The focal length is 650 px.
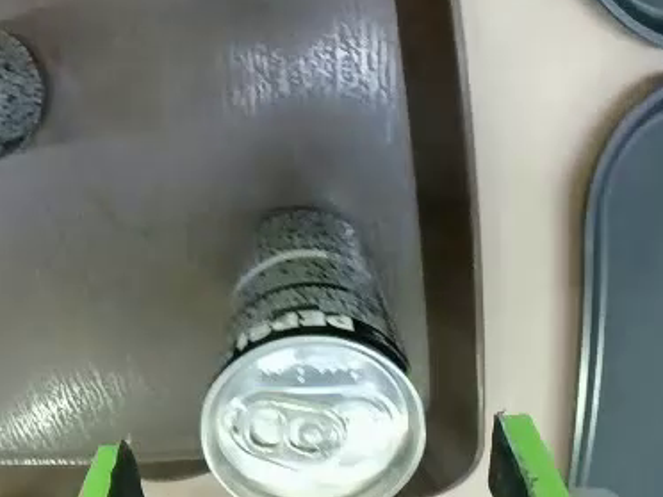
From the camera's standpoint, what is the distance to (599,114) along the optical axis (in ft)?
0.804

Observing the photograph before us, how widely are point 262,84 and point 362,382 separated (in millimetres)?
132

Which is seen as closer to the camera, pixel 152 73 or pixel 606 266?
pixel 152 73

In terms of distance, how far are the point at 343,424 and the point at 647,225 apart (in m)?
0.185

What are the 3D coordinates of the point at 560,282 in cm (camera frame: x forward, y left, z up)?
(26.7, -9.9, -1.4)

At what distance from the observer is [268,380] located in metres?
0.138

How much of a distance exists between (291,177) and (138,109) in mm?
64

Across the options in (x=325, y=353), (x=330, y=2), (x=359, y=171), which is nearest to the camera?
(x=325, y=353)

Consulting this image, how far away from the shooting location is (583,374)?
277mm

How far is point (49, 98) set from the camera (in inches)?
9.01

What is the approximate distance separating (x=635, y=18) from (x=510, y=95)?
0.208 ft

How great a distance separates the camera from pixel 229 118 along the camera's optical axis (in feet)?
0.773

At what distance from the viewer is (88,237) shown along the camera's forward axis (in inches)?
9.77

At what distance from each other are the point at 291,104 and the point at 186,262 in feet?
0.248

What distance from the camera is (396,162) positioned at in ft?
0.801

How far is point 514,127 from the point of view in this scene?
246mm

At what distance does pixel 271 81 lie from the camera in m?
0.232

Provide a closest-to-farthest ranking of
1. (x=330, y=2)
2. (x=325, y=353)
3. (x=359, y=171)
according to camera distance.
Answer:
(x=325, y=353) < (x=330, y=2) < (x=359, y=171)

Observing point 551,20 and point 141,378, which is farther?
point 141,378

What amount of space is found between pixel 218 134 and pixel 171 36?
0.134 ft

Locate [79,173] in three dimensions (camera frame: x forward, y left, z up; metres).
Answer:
(0.240, 0.099, 0.030)

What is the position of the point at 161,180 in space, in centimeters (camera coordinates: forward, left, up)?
(24.2, 6.5, 2.6)

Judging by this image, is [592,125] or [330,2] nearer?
[330,2]
